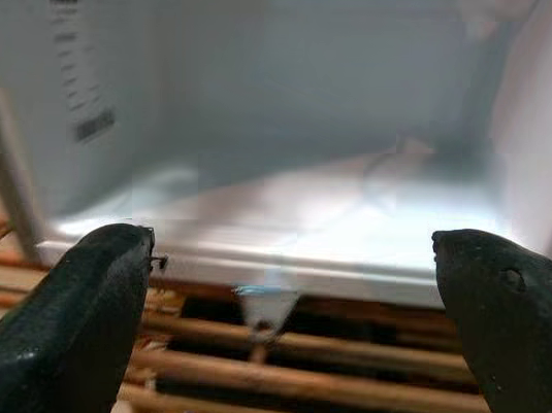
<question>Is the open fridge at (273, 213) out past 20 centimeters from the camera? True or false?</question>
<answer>True.</answer>
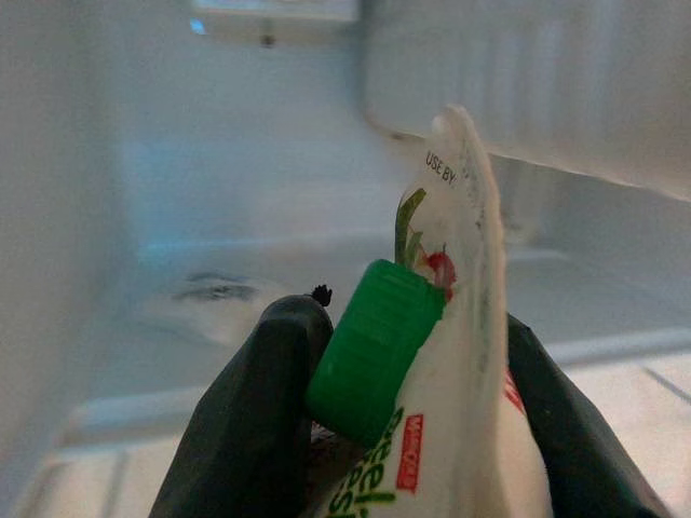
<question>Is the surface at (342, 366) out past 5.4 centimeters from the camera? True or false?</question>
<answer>True.</answer>
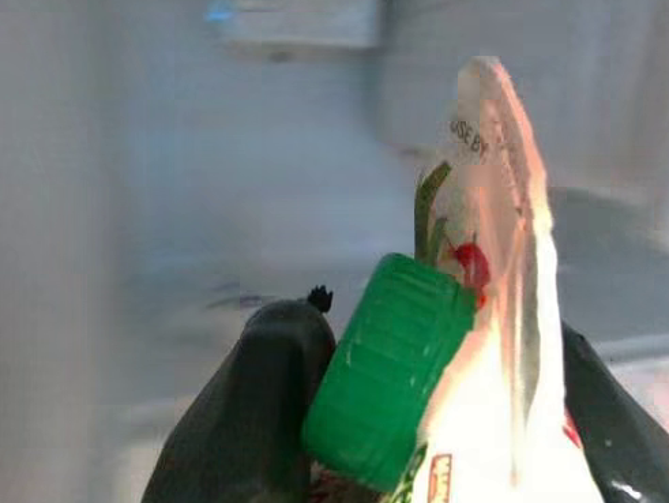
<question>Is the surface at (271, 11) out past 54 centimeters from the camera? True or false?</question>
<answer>False.</answer>
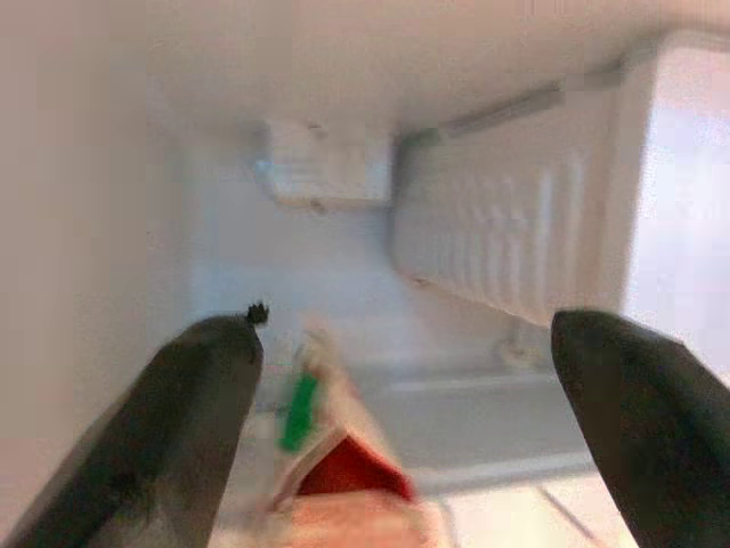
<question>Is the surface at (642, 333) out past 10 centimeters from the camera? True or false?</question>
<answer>False.</answer>
